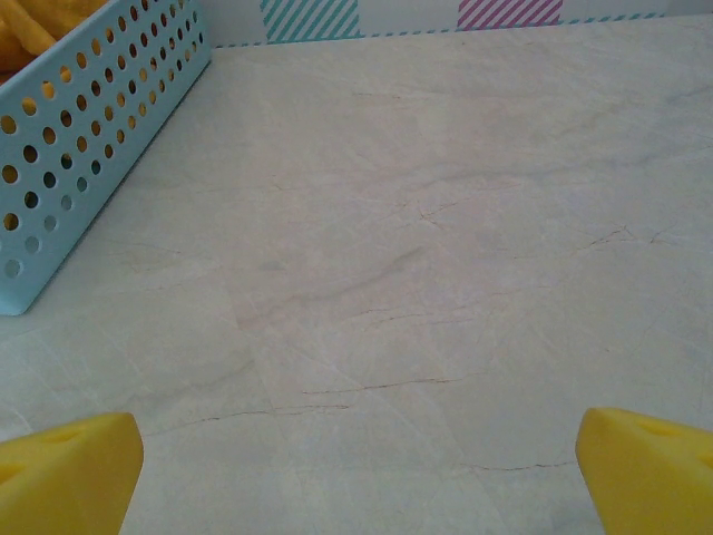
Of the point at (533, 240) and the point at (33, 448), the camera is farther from the point at (533, 240).
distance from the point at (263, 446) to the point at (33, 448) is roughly 0.10 metres
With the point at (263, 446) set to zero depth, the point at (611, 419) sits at -0.08 metres.
